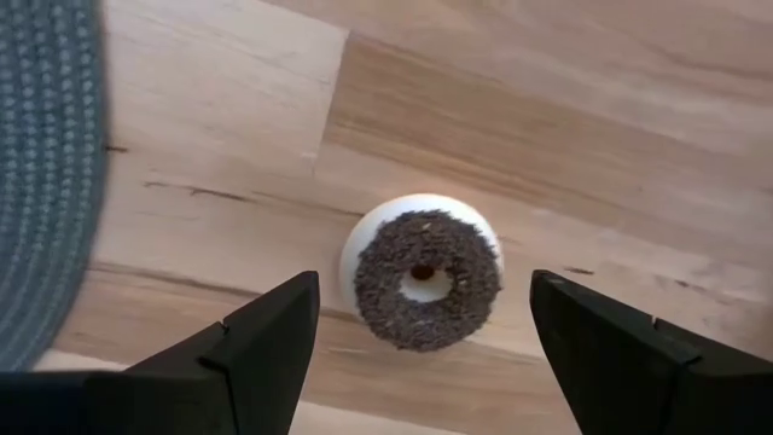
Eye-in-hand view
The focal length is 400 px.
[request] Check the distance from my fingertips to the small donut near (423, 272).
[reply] 1.1 cm.
